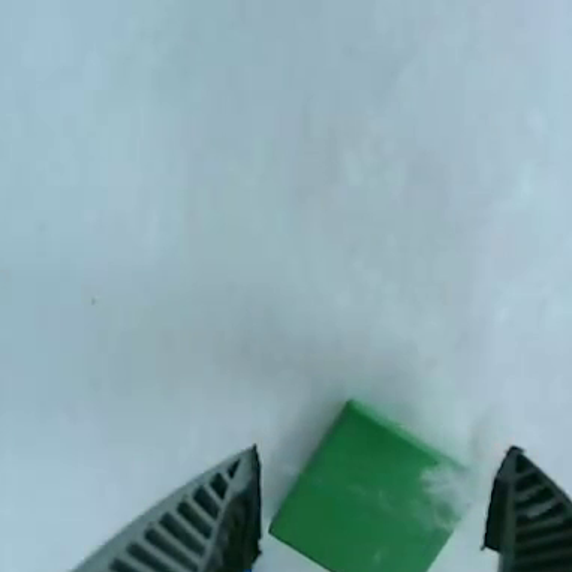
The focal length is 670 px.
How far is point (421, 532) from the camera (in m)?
0.151
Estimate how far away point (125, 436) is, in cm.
16.0
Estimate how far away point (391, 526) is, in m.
0.151
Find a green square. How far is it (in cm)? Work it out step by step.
Position in the image: (361, 514)
Opposite edges: (309, 464), (442, 547)
Size in pixels = sqrt((442 - 309)^2 + (547 - 464)^2) = 157 px
Physical size: about 3.5 cm
Depth = focal length * physical size / size in pixels = 670 * 3.5 / 157 = 14.9 cm
